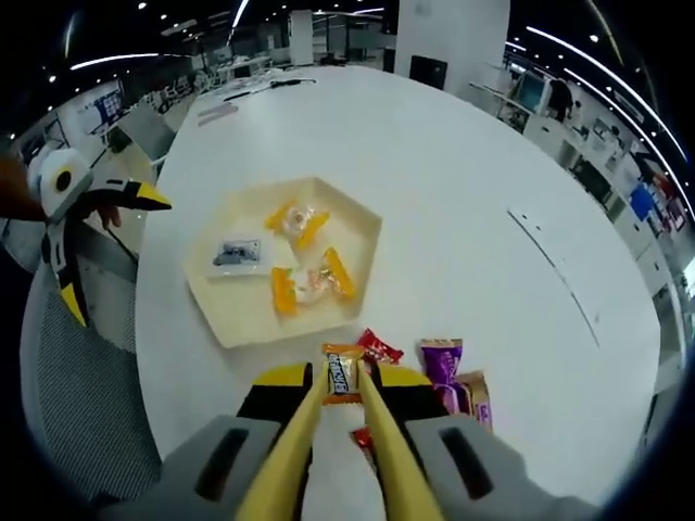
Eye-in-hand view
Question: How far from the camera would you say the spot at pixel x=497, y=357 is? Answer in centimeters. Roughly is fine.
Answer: About 18 centimeters.

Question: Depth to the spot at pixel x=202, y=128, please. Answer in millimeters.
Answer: 523 millimeters, roughly.

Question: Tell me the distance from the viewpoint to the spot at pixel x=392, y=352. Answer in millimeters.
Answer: Close to 185 millimeters.

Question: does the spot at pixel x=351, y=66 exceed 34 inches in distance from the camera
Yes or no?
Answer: Yes

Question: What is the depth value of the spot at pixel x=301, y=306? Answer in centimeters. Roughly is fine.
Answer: It's roughly 21 centimeters from the lens.

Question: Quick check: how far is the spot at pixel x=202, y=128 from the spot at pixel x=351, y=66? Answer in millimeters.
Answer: My estimate is 1255 millimeters.

